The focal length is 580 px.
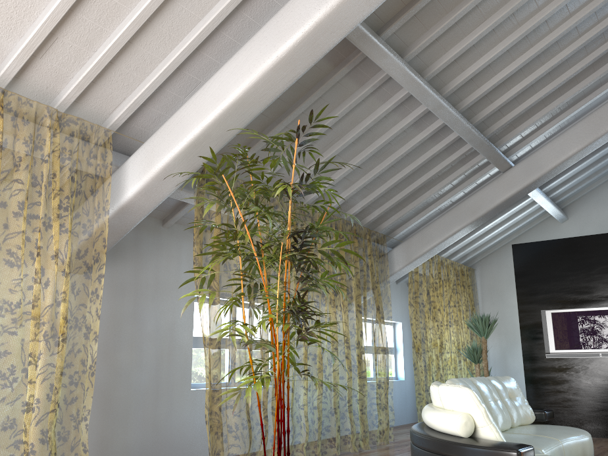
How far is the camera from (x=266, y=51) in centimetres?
371

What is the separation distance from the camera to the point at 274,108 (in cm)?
495

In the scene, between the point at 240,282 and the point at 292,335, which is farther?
the point at 240,282

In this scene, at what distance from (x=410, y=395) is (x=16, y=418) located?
5987 millimetres

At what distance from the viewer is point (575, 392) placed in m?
7.71

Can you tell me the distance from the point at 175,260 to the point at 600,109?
5008 millimetres

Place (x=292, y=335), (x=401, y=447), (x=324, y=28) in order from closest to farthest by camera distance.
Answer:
(x=324, y=28) < (x=292, y=335) < (x=401, y=447)

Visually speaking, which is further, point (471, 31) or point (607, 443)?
point (607, 443)

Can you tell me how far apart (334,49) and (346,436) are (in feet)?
24.0

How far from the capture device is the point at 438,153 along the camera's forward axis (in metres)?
6.71

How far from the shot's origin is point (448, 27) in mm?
4840

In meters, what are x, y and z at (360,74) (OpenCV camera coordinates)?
(0.49, -1.32, 5.02)

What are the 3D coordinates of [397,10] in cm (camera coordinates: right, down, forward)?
(73, -170, 454)

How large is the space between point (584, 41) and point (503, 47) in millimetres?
1064

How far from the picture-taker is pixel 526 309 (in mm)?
8247

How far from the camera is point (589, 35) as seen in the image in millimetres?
5792

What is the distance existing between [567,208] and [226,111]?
7.69 meters

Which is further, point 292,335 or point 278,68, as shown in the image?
point 292,335

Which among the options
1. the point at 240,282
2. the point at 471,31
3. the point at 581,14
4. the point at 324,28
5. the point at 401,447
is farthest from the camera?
the point at 240,282

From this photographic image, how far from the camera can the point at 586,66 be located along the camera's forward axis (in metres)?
6.22

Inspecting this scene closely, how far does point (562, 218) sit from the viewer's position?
9573 millimetres

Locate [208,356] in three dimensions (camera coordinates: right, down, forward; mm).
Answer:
(-1826, 2445, 11136)

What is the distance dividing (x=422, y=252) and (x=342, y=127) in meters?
2.65
